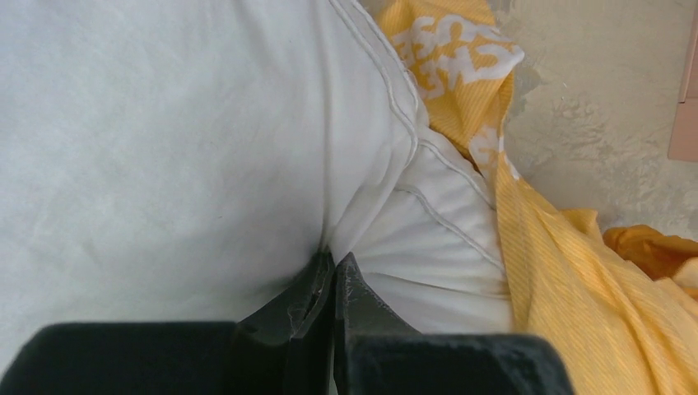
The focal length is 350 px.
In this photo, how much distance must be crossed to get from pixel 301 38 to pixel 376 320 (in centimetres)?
13.0

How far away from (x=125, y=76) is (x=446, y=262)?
171 mm

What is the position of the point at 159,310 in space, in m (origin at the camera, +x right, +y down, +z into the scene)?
(-0.088, 0.049, 0.158)

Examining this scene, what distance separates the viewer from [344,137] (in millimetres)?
156

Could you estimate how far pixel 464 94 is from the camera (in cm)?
18.7

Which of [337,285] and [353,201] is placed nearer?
[337,285]

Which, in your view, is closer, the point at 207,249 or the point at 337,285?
the point at 337,285

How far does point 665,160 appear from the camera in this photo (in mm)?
409

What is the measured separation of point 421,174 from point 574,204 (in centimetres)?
30.1

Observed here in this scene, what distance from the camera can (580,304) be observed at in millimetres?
165

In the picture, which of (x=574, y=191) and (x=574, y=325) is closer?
(x=574, y=325)

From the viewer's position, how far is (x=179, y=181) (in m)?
0.16

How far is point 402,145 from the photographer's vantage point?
0.530 feet

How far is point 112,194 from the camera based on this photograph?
15.7 centimetres

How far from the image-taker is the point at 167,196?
15.8 centimetres

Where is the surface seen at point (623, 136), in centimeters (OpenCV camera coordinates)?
(29.5, -7.1, 38.3)

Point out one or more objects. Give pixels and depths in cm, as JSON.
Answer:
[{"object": "pillow", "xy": [206, 140], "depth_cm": 15.9}, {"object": "pillowcase", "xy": [206, 164], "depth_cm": 15.9}]

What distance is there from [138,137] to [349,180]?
0.319 ft
